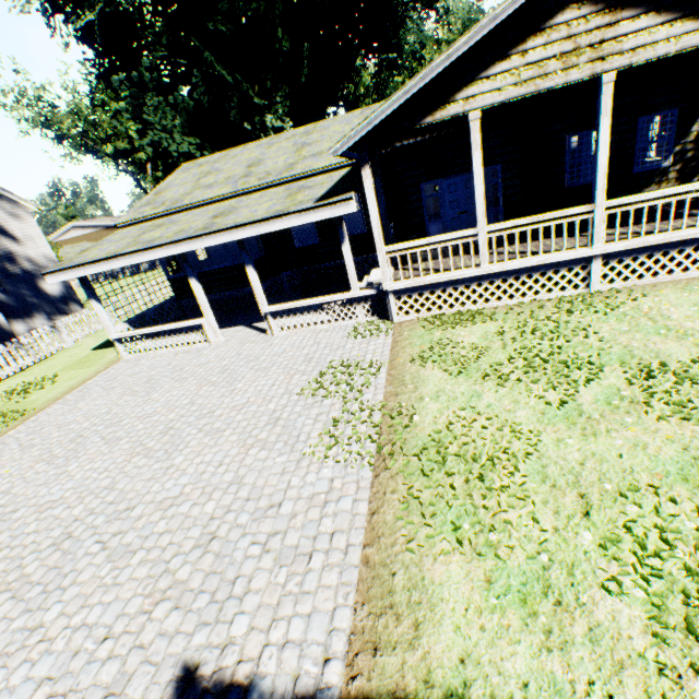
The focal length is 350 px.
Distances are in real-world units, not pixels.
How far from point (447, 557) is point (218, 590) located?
256 centimetres

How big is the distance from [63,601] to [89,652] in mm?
985

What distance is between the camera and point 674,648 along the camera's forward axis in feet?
8.76

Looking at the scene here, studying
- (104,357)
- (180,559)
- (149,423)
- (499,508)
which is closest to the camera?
(499,508)

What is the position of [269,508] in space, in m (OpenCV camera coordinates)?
(-1.11, 2.20, 4.83)

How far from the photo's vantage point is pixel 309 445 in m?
5.87

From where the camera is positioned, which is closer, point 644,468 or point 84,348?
point 644,468

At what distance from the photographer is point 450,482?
4480 mm

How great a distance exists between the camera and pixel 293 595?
3.68 meters

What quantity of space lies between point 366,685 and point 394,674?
0.25 meters

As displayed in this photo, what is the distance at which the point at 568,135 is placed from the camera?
11.3m

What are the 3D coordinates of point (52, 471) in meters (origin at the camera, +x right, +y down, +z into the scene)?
(-5.92, 2.43, 6.98)

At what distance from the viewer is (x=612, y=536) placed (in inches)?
135

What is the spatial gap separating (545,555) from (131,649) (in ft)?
14.0

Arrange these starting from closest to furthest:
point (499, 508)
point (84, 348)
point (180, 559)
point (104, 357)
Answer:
point (499, 508) < point (180, 559) < point (104, 357) < point (84, 348)

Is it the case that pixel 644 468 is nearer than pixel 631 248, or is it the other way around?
pixel 644 468

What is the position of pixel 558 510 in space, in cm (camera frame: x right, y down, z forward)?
(231, 178, 386)

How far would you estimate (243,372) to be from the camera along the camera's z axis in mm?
9172

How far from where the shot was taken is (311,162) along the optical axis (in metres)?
12.5

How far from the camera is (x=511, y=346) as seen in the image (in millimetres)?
7242

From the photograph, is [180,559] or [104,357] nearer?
[180,559]

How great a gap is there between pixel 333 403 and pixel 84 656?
4.57m

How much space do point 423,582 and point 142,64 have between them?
40437 millimetres
